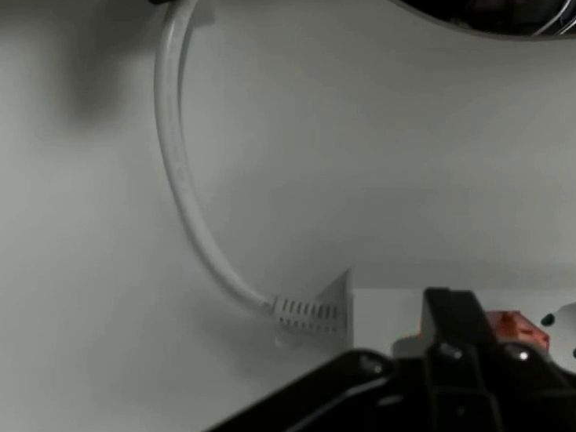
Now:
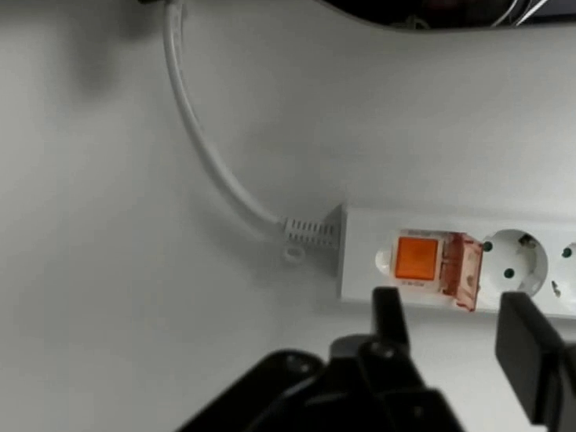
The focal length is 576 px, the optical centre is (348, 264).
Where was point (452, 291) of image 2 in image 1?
hidden
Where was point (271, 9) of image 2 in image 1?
[318, 8]
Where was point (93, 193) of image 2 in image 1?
[89, 245]
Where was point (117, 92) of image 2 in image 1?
[119, 118]
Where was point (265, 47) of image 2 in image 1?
[310, 58]
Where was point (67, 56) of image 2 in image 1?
[54, 72]
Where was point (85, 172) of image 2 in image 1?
[79, 219]
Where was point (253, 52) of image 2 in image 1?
[295, 64]
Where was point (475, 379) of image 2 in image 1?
out of view
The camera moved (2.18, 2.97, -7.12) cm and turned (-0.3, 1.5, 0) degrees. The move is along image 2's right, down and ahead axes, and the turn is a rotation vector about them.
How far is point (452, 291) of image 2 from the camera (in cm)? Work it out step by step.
In image 1: hidden, so can't triangulate
Estimated depth: about 28.8 cm
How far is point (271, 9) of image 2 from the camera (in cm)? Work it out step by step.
In image 1: (318, 8)
Lens distortion: small
Without the rotation = (318, 8) rotated by (0.3, -1.5, 0) degrees = (303, 4)
Parallax in x = 303 - 271 = 32 px
Pixels from centre = 303 - 348 = -45 px
Depth = (focal length * move right - pixels from centre * move ahead) / parallax = (576 * 2.18 - (-45) * (-7.12)) / 32 = (1255.68 - 320.4) / 32 = 935.28 / 32 = 29.2 cm
